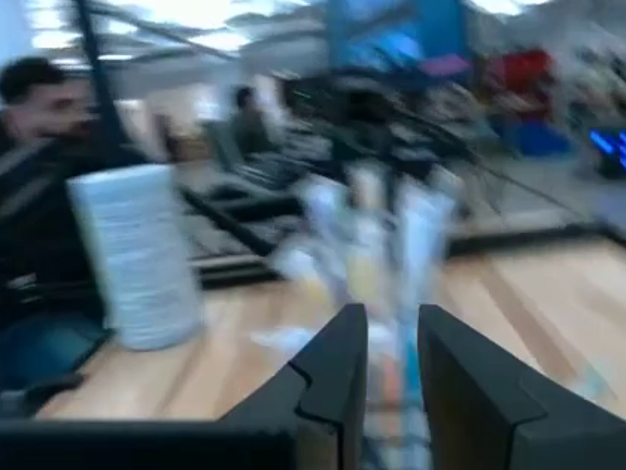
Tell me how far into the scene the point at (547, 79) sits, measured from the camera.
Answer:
5341 mm
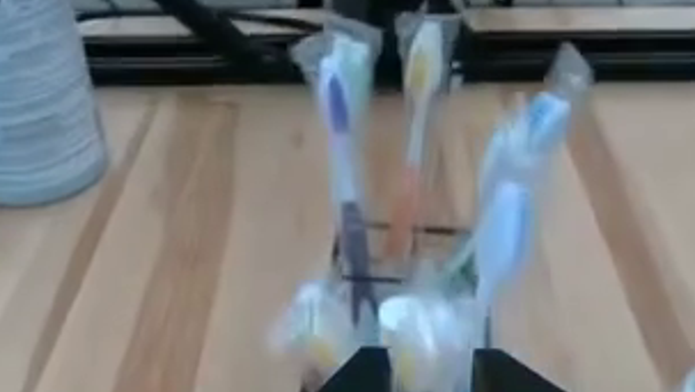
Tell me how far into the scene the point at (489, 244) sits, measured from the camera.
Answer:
243 mm
